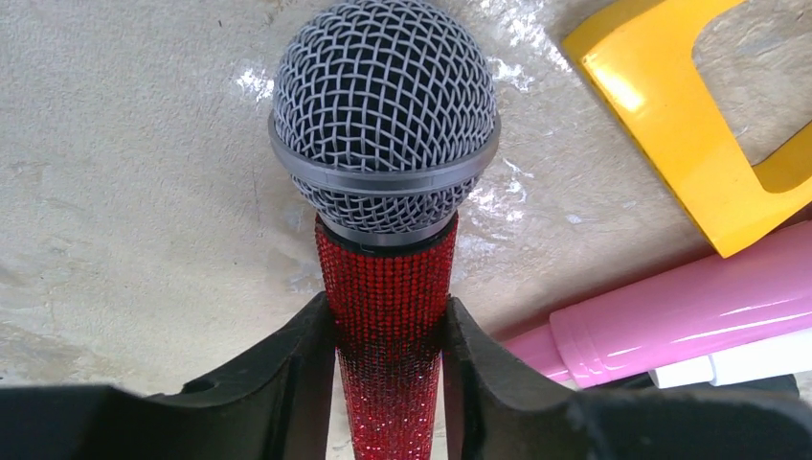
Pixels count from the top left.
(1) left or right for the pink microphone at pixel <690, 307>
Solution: Right!
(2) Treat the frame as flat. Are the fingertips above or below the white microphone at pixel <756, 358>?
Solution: In the frame, the fingertips are above the white microphone at pixel <756, 358>.
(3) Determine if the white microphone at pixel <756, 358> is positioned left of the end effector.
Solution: No.
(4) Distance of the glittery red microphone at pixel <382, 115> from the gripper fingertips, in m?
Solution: It measures 0.087 m.
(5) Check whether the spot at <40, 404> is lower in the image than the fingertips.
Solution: Yes.
